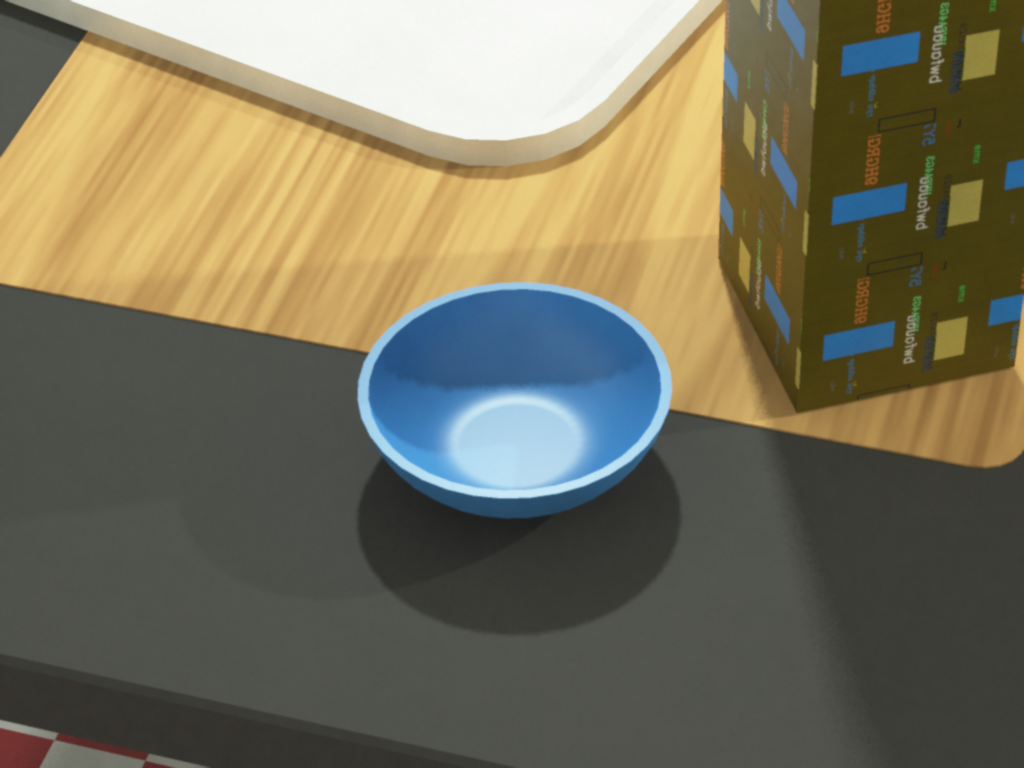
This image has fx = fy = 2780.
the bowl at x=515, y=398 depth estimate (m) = 0.825
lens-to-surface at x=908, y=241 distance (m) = 0.787
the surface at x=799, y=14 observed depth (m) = 0.740
